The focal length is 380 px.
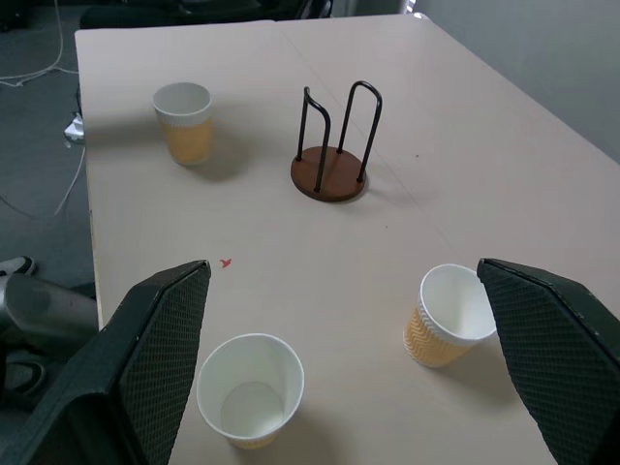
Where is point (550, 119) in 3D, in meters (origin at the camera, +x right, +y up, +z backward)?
(0.456, 0.208, -0.701)

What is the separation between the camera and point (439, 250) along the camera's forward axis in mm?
462

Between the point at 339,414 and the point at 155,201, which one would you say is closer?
the point at 339,414

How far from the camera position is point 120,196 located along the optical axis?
45.7 centimetres

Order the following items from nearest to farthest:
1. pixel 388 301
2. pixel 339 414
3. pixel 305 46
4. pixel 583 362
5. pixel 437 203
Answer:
1. pixel 583 362
2. pixel 339 414
3. pixel 388 301
4. pixel 437 203
5. pixel 305 46

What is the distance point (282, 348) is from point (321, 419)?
0.09 meters

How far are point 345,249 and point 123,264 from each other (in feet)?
0.79

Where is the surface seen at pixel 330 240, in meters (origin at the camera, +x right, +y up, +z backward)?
(0.032, -0.010, -0.452)

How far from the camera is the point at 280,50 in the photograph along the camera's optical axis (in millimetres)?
741

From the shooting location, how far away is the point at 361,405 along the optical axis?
339 mm

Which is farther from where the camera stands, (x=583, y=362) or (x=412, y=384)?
(x=412, y=384)

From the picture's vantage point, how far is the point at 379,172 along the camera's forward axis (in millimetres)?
540

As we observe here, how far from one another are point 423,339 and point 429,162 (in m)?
0.32

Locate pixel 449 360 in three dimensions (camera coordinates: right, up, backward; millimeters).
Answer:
(132, -116, -344)

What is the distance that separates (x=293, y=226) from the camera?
460mm

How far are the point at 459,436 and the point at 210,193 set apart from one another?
36.8 centimetres

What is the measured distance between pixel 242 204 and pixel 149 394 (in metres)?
0.41

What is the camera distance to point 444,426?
0.33m

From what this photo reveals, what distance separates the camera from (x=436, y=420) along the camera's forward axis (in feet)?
1.10

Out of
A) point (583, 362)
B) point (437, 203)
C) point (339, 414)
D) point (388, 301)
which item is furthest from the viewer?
point (437, 203)

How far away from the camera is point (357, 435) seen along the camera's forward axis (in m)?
0.32

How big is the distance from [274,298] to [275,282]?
0.02m

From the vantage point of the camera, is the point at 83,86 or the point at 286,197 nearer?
the point at 286,197
